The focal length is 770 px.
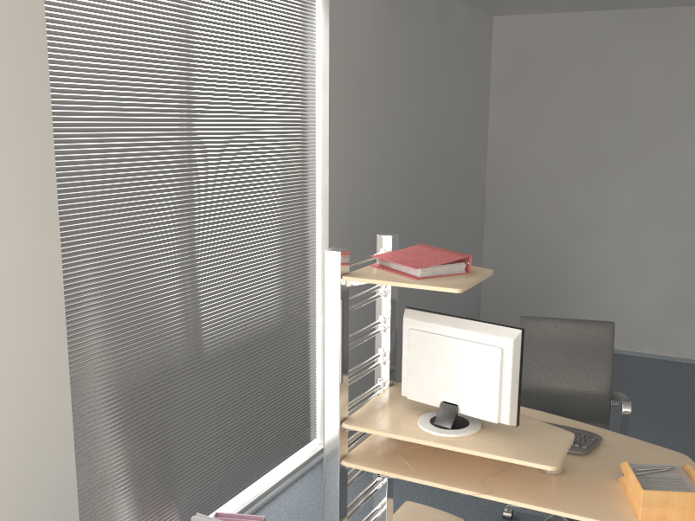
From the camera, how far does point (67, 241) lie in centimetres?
289

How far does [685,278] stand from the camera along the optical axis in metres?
6.57

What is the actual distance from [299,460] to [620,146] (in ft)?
13.2

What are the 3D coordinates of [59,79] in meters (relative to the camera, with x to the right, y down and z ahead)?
(-1.04, -0.65, 2.80)

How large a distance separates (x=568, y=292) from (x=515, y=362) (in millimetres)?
4512

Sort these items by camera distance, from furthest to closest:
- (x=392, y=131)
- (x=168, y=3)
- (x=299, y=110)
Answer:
(x=392, y=131) > (x=299, y=110) > (x=168, y=3)

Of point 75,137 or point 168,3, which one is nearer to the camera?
point 75,137

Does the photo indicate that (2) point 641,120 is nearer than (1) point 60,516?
No

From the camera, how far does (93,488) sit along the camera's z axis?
311cm

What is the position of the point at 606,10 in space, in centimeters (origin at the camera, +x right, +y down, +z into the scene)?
(221, -213, 655)

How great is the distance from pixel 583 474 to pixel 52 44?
251cm

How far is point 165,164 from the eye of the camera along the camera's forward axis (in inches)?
131

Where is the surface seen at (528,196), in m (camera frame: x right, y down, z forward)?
(1.68, -0.60, 7.09)

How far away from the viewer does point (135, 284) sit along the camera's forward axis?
3.24m

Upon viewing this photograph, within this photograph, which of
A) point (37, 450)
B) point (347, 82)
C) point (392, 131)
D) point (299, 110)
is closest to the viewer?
point (37, 450)

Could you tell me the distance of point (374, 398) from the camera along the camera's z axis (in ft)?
10.7

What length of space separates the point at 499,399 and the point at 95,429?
161 centimetres

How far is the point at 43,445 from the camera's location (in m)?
2.78

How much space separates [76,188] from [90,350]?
0.64 meters

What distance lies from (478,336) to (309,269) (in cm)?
185

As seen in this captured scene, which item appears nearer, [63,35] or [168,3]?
[63,35]

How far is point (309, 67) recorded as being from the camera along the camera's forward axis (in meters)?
4.33

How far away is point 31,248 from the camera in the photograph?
2665 mm
